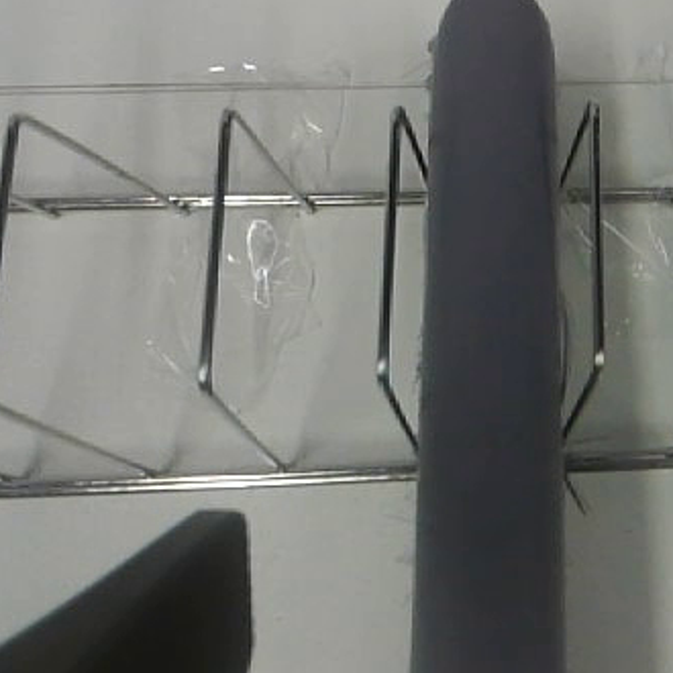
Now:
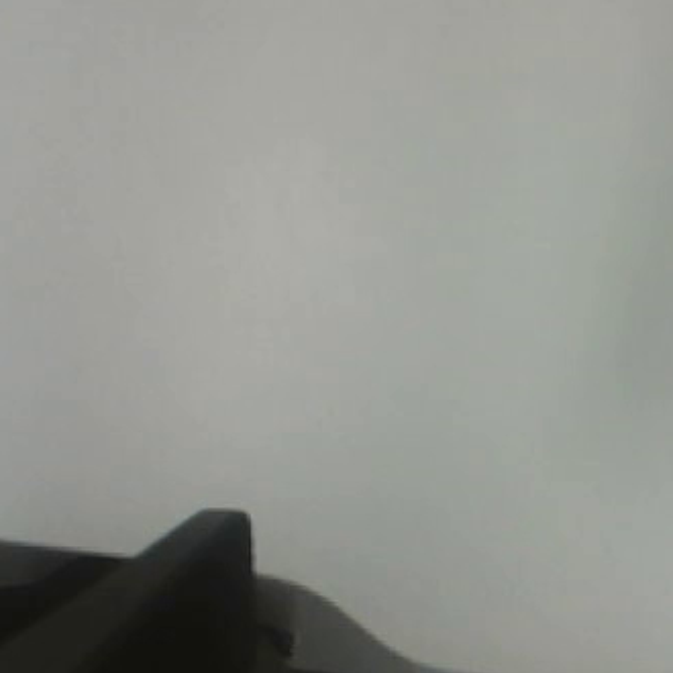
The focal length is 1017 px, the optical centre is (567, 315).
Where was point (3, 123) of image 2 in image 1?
out of view
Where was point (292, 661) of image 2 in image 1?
out of view
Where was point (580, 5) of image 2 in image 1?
out of view
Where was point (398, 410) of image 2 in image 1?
out of view
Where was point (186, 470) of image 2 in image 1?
out of view
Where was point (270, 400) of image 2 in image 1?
out of view
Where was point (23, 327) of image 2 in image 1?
out of view
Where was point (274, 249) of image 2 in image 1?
out of view
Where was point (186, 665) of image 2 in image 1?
on the gripper
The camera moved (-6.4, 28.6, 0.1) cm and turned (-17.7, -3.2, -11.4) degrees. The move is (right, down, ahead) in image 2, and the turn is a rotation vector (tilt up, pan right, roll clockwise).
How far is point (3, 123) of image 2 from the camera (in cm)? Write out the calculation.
In image 1: out of view, so can't triangulate
Depth by eye ≈ 31.3 cm
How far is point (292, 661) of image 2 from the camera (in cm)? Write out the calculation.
In image 1: out of view, so can't triangulate
Depth by eye ≈ 32.8 cm
